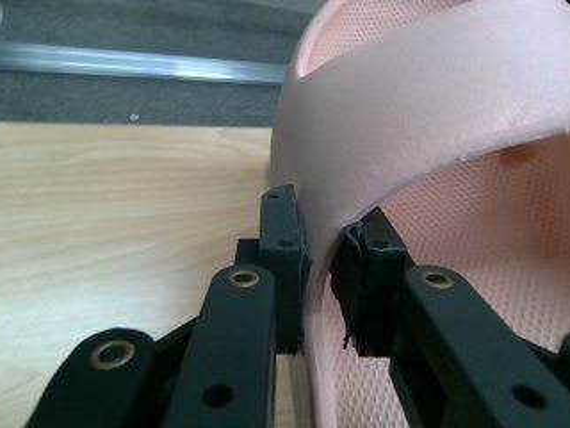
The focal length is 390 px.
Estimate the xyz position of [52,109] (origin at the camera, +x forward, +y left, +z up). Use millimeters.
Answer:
(1009, 619, 278)

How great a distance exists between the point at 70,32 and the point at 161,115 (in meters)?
0.365

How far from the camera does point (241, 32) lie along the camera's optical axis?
136.5 cm

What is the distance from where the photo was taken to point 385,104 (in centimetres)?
8.9

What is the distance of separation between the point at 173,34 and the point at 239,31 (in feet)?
0.792

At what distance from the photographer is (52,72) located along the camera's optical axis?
105.1 centimetres

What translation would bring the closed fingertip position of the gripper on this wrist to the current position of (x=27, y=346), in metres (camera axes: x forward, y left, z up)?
(0.139, 0.179, -0.086)

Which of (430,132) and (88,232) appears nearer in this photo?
(430,132)

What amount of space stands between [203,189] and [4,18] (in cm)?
114.2

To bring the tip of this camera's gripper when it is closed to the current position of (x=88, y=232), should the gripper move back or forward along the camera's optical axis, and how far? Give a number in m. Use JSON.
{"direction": "forward", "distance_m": 0.182}

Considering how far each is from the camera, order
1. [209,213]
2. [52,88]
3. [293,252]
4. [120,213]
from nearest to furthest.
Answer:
[293,252]
[120,213]
[209,213]
[52,88]

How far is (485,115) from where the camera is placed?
0.258 feet

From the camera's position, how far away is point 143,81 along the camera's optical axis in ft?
3.733

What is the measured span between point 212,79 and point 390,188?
124.7cm

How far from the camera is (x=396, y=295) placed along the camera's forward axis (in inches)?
3.15

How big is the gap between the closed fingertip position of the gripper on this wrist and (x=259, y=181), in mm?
258

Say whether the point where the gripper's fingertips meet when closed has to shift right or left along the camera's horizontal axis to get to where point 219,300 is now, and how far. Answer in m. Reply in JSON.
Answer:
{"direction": "left", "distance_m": 0.019}

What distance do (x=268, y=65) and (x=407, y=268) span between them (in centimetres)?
135.4

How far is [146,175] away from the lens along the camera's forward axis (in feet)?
1.081

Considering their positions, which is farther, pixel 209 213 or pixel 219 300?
pixel 209 213

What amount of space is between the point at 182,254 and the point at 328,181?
0.793ft

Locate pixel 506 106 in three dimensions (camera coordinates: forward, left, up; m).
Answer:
(0.078, -0.045, 0.022)

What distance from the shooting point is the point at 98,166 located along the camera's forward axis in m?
0.318

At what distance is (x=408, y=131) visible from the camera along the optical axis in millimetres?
84

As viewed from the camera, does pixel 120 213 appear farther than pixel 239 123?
No

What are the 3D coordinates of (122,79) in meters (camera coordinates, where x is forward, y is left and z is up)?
(1.115, 0.477, 0.393)

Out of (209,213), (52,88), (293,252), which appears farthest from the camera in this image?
(52,88)
